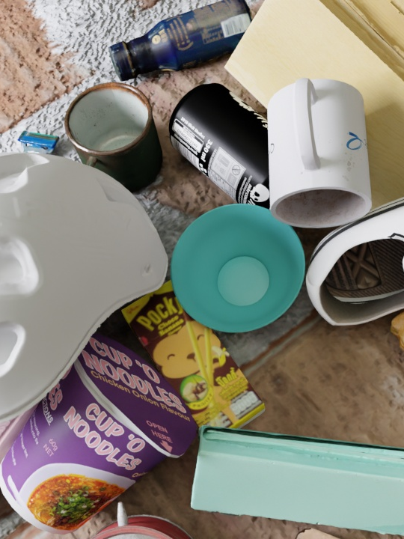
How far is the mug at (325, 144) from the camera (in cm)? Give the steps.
Opposite edges: (319, 78), (319, 228)
Actual size: about 12.3 cm
Size in the image = 228 - 78 = 150 px
Focal length: about 690 px
Distance from the camera = focal length * actual size / size in the image = 690 * 12.3 / 150 = 56.6 cm
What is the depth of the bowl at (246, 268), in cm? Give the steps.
Opposite edges: (170, 268), (305, 268)
Actual size: about 12.5 cm
Size in the image = 305 - 170 = 135 px
Distance from the camera = focal length * actual size / size in the image = 690 * 12.5 / 135 = 63.9 cm
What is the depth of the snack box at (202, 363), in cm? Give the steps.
Opposite edges: (148, 294), (239, 427)
Actual size: about 14.5 cm
Size in the image = sqrt((239 - 148)^2 + (427 - 294)^2) = 161 px
Distance from the camera = focal length * actual size / size in the image = 690 * 14.5 / 161 = 62.1 cm
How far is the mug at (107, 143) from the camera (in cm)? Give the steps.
Opposite edges: (129, 84), (130, 191)
Actual size: about 10.6 cm
Size in the image = sqrt((130 - 129)^2 + (191 - 84)^2) = 107 px
Distance from the camera = focal length * actual size / size in the image = 690 * 10.6 / 107 = 68.4 cm
